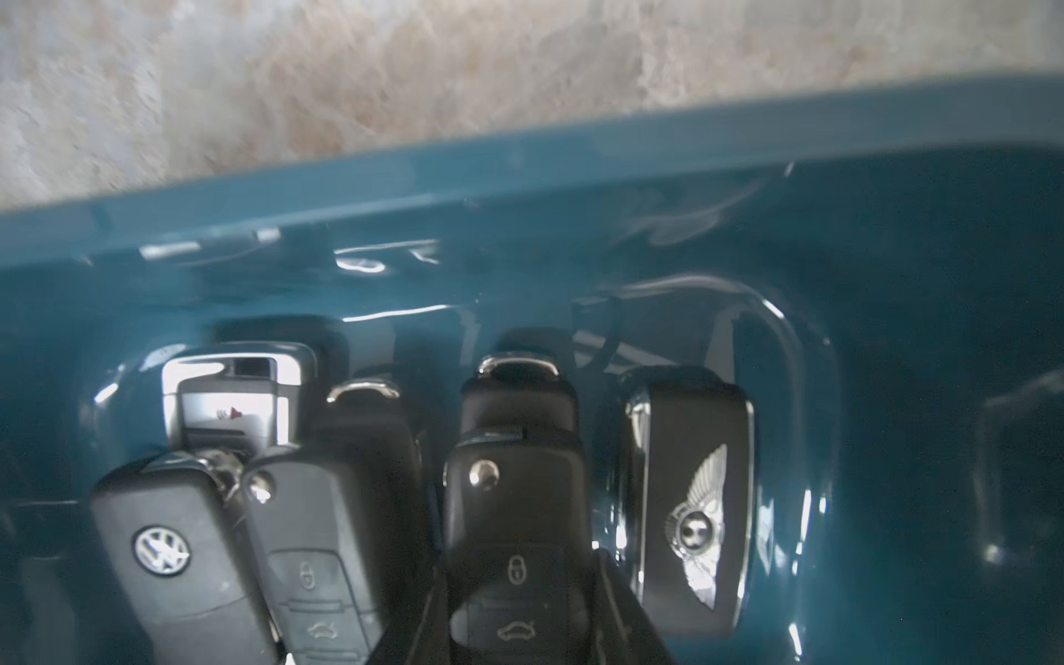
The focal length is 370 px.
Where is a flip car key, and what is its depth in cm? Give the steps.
Location: (164, 511)
Opposite edges: (118, 580), (240, 555)
Apparent size = sqrt((240 - 118)^2 + (580 - 555)^2) = 125 px
Real size ≈ 3.3 cm
Distance from the camera = focal length * real size / apparent size = 370 * 3.3 / 125 = 9.8 cm
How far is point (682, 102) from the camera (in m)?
0.096
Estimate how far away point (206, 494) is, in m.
0.092
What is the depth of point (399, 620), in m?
0.070
